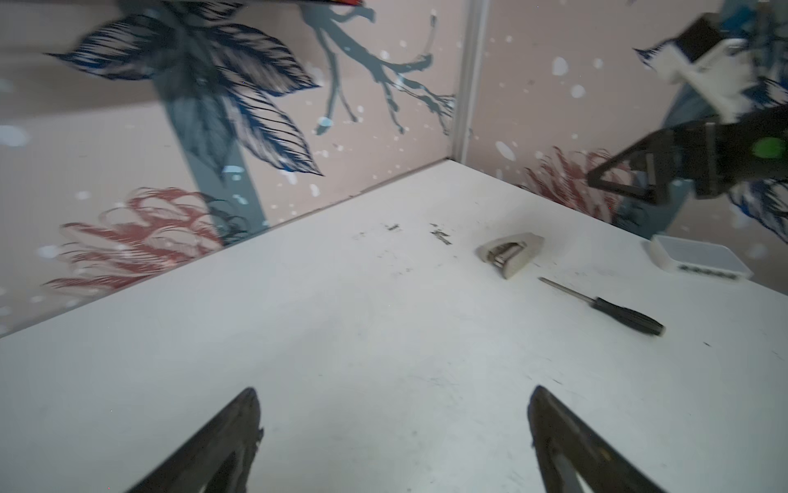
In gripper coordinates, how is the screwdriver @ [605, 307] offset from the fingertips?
29.3 cm to the right / 15.6 cm down / 23.2 cm forward
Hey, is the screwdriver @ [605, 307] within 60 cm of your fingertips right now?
yes
